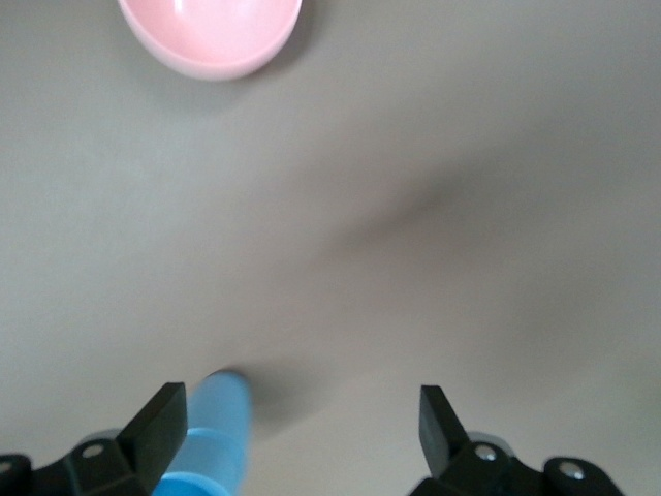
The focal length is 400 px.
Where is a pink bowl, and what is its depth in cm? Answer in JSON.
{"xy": [213, 36], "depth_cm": 32.8}
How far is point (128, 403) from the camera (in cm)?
43.8
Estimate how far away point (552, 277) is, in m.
0.425
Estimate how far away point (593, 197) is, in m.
0.403
